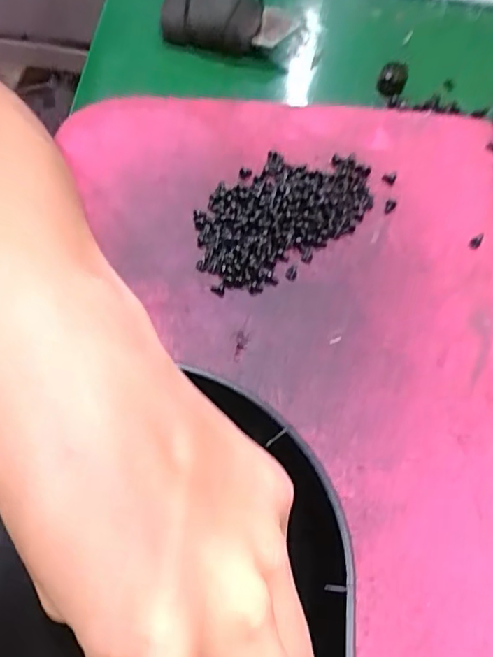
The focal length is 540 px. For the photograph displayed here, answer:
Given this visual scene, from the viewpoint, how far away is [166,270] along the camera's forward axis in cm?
26.5

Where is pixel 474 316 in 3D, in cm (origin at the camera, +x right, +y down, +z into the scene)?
(9.9, 0.0, 27.6)

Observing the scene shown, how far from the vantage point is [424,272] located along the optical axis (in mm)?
283

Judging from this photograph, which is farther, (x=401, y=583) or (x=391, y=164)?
(x=391, y=164)

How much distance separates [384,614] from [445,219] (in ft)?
0.618

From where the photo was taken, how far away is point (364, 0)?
0.389m

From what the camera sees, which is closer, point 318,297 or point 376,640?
point 376,640

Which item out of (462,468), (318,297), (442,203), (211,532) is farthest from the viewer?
(442,203)

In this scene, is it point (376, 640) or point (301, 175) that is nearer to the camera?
point (376, 640)

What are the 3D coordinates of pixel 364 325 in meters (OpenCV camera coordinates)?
(0.050, 0.003, 0.262)

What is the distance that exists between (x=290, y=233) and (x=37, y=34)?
0.288 m

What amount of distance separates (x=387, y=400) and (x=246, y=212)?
10.9 cm

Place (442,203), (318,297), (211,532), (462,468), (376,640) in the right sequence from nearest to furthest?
(211,532), (376,640), (462,468), (318,297), (442,203)

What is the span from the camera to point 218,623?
11.0 centimetres

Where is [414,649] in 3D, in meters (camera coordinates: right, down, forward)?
(0.064, 0.122, 0.195)

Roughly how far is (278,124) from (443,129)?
0.275 ft

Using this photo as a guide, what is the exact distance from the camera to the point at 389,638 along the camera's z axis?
0.644 feet

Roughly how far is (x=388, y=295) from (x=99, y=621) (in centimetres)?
20.8

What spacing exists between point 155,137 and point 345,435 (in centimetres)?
18.0

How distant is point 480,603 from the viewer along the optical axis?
20.9cm

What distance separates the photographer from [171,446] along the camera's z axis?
12.7 centimetres

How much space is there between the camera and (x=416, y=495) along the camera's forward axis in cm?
22.7

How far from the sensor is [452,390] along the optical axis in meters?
0.253
